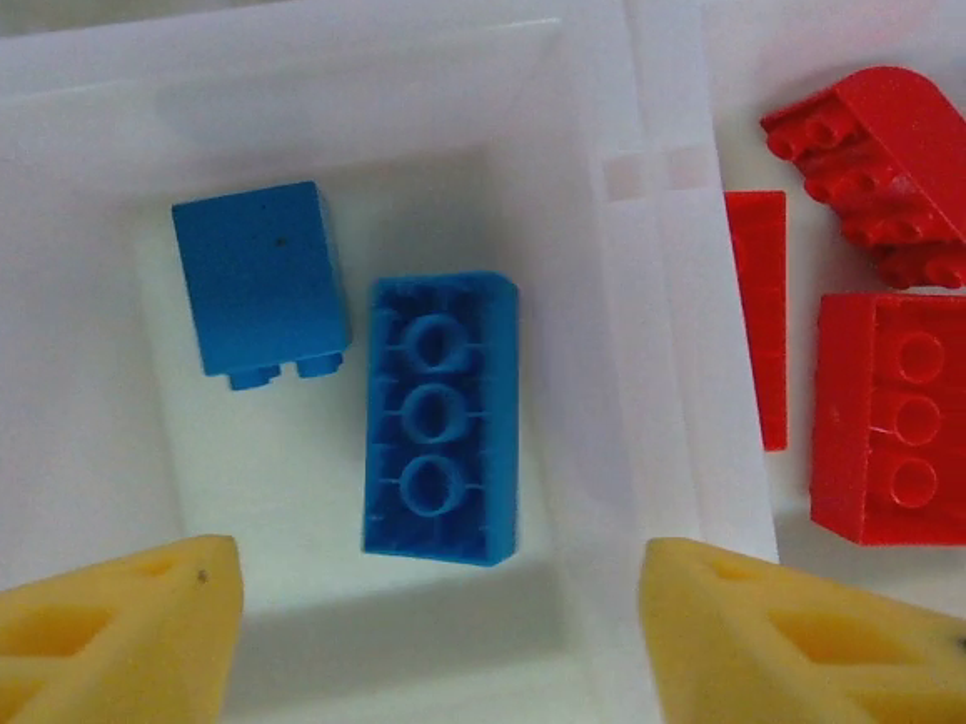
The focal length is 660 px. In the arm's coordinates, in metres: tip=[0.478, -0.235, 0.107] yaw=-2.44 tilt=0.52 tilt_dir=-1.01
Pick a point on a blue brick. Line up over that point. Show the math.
Blue brick: at (441, 447)
Going straight down, the gripper lands at: (422, 458)
Gap right in the picture ≈ 0.005 m
Gap up in the picture ≈ 0.003 m
Picture right, in the arm's axes = (cos(yaw), sin(yaw)) = (cos(-2.44), sin(-2.44)) = (-0.764, -0.645)
Picture up, in the arm's axes = (-sin(yaw), cos(yaw)) = (0.645, -0.764)
Move = gap right · picture right + gap up · picture up = 0.005 · (-0.764, -0.645) + 0.003 · (0.645, -0.764) = (-0.002, -0.006) m
Target = tip + move = (0.478, -0.235) + (-0.002, -0.006) = (0.476, -0.241) m
Distance to move = √((-0.002)² + (-0.006)²) = 0.006 m
Lined up before the move (within 0.02 m)? 0.006 < 0.02, so yes
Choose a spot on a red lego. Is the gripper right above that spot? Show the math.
Red lego: at (756, 214)
Going straight down, the gripper lands at: (422, 458)
Gap right in the picture ≈ 0.081 m
Gap up in the picture ≈ 0.057 m
Picture right, in the arm's axes = (cos(yaw), sin(yaw)) = (cos(-2.44), sin(-2.44)) = (-0.764, -0.645)
Picture up, in the arm's axes = (-sin(yaw), cos(yaw)) = (0.645, -0.764)
Move = gap right · picture right + gap up · picture up = 0.081 · (-0.764, -0.645) + 0.057 · (0.645, -0.764) = (-0.025, -0.096) m
Target = tip + move = (0.478, -0.235) + (-0.025, -0.096) = (0.453, -0.331) m
Distance to move = √((-0.025)² + (-0.096)²) = 0.099 m
Lined up (within 0.02 m)? 0.099 ≥ 0.02, so no
